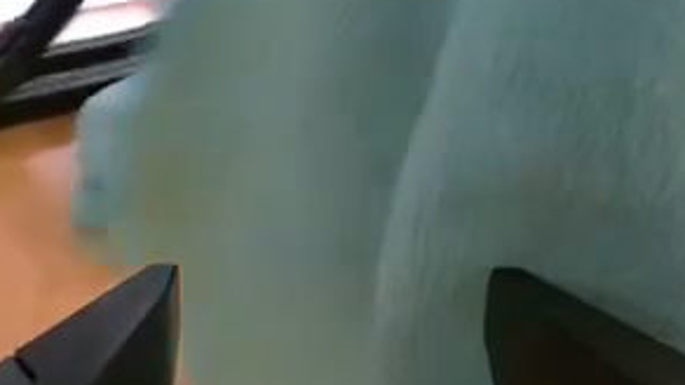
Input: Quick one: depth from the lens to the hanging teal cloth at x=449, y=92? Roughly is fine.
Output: About 11 cm.
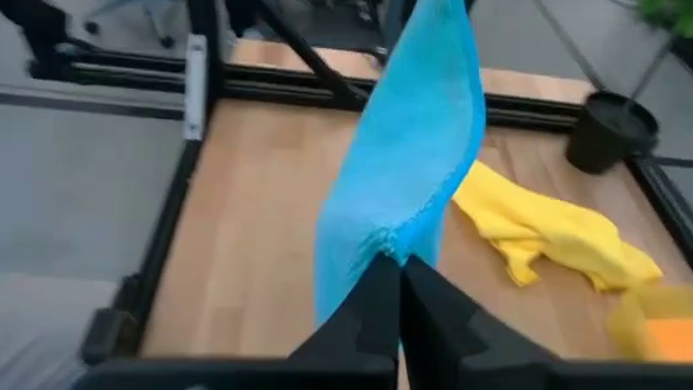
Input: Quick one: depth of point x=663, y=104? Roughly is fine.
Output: About 265 cm.
